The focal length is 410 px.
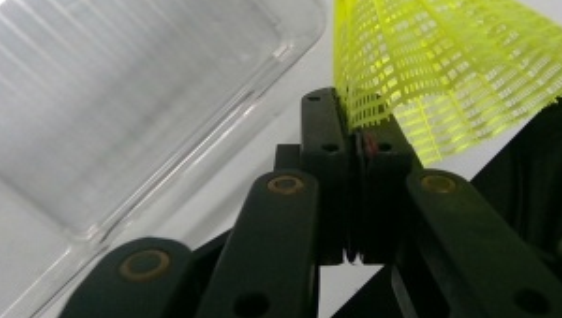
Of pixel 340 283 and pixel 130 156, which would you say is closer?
pixel 130 156

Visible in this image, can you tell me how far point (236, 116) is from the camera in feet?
0.699

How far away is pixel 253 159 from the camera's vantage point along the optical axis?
21.9cm

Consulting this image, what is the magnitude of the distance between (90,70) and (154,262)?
164 millimetres

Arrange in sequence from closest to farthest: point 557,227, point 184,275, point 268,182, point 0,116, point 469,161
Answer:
point 184,275 < point 268,182 < point 0,116 < point 469,161 < point 557,227

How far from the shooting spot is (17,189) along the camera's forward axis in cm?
20.6

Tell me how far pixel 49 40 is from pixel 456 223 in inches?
7.78

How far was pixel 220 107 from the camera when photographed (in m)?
0.211

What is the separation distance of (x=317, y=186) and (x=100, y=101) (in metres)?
0.158

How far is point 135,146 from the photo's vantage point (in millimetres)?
209

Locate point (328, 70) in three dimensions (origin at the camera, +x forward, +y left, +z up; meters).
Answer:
(0.215, -0.026, 0.048)

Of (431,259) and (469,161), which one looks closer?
(431,259)

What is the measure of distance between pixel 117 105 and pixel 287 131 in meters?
0.085

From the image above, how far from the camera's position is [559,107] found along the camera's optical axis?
326 millimetres

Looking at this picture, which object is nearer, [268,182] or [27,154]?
[268,182]

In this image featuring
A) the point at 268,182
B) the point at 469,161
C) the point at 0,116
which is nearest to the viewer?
the point at 268,182

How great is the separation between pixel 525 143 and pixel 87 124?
1.069 feet

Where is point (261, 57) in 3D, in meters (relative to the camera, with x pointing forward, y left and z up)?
(0.209, 0.010, 0.053)

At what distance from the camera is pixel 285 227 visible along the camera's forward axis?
0.223ft

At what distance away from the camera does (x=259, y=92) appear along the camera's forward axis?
0.696 ft

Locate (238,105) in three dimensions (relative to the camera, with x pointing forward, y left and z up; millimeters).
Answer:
(212, 21, 28)

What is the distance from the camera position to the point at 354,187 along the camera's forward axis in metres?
0.091

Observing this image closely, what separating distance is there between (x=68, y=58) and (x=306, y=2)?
117 mm
